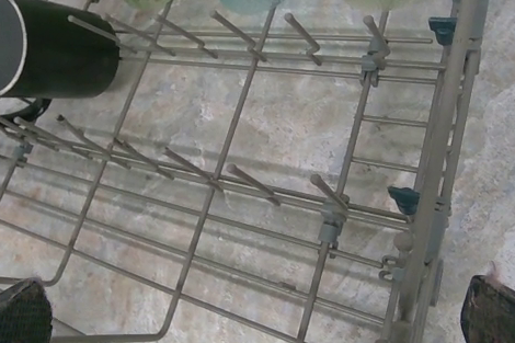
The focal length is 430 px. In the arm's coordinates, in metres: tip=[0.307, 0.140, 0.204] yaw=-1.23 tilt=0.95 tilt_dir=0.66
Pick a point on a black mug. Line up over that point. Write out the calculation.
Black mug: pixel (21, 48)
Going straight down, the gripper lands at: (375, 324)
Gap right in the picture: about -0.210 m
Gap up in the picture: about 0.182 m
Picture right, in the arm's axes = (cos(yaw), sin(yaw)) = (cos(-1.23), sin(-1.23)) = (0.334, -0.942)
Picture up, in the arm's axes = (-sin(yaw), cos(yaw)) = (0.942, 0.334)
Move = gap right * picture right + gap up * picture up = -0.210 * (0.334, -0.942) + 0.182 * (0.942, 0.334) = (0.101, 0.259) m
Target = tip + move = (0.307, 0.140) + (0.101, 0.259) = (0.408, 0.399) m
Distance to move = sqrt(0.101^2 + 0.259^2) = 0.278 m
Lined up before moving (within 0.02 m)? 0.278 >= 0.02, so no
